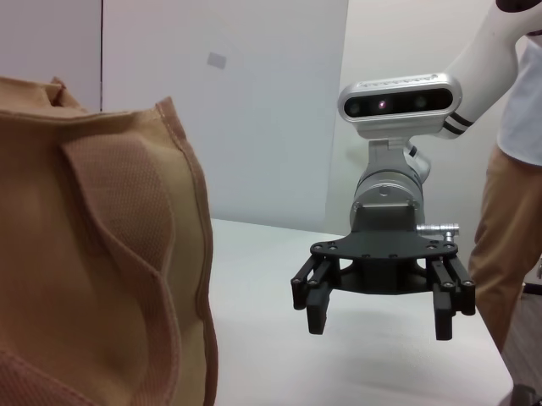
Guess how far the surface at <273, 237> is from the lens.
83.1 centimeters
Guess how far the surface at <392, 18> is from the lens.
170.9 centimeters
Guess how far the surface at <124, 62> is from the lens.
86.5 centimeters
Guess how far the surface at <457, 196> is from the lens.
189.5 centimeters
